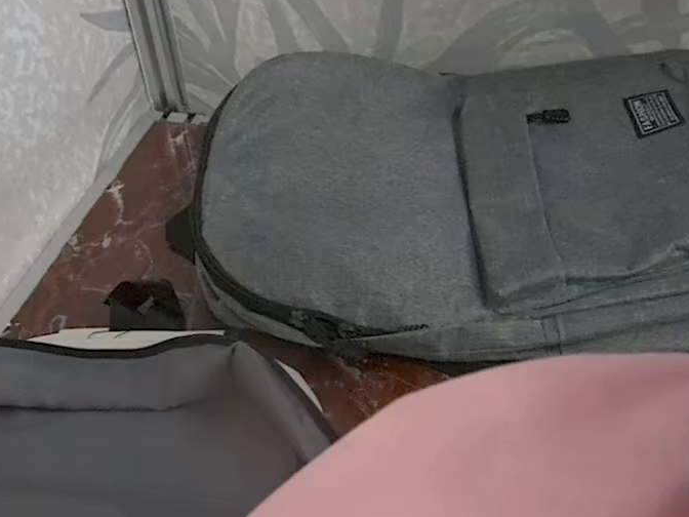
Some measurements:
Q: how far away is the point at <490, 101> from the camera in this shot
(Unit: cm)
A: 61.8 centimetres
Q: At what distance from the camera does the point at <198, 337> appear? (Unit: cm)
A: 43.0 centimetres
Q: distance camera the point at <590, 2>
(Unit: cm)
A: 63.8 centimetres
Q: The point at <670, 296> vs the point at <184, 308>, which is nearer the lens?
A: the point at <670, 296>
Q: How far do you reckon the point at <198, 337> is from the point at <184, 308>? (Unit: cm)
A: 9.2 centimetres
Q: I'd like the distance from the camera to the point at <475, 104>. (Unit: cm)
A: 62.3 centimetres
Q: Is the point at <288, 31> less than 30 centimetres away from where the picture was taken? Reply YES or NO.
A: NO
